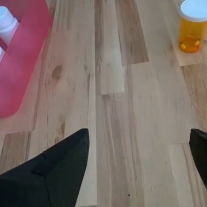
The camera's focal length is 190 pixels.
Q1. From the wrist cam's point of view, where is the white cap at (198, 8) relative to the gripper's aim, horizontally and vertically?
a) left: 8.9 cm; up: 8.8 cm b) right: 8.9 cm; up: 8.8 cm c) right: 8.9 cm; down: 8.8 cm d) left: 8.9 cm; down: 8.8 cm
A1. b

